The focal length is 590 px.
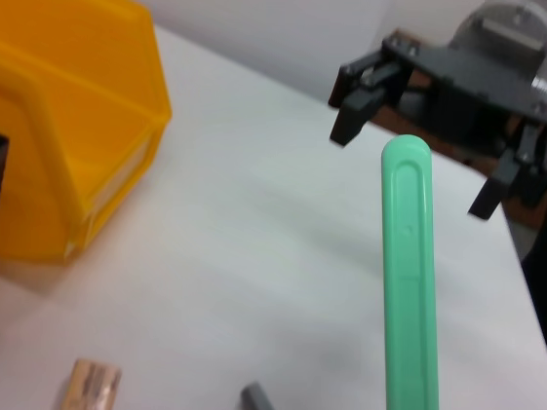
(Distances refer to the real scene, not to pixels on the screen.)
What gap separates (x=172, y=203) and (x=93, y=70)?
107 millimetres

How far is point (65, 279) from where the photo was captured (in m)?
0.335

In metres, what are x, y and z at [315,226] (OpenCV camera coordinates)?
(0.034, 0.018, 0.483)

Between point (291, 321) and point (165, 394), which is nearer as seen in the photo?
point (165, 394)

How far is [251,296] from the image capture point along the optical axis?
38.4cm

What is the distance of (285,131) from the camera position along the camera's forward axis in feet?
1.977

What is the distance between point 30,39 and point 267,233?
211 mm

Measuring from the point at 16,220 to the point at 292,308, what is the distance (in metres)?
0.179

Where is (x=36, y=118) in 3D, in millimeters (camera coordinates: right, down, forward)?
(-105, -39, 264)

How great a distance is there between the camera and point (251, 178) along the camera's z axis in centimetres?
50.6

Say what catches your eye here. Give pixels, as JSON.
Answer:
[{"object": "knife", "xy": [410, 282]}]

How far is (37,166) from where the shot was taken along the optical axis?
28.0 centimetres

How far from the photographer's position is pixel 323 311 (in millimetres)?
401

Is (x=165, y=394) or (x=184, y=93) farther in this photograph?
(x=184, y=93)

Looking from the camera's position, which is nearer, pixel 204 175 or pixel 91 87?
pixel 91 87

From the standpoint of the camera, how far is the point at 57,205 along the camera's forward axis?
0.953 ft

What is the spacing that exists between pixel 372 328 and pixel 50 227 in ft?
0.731

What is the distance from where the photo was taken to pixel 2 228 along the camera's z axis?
309 mm
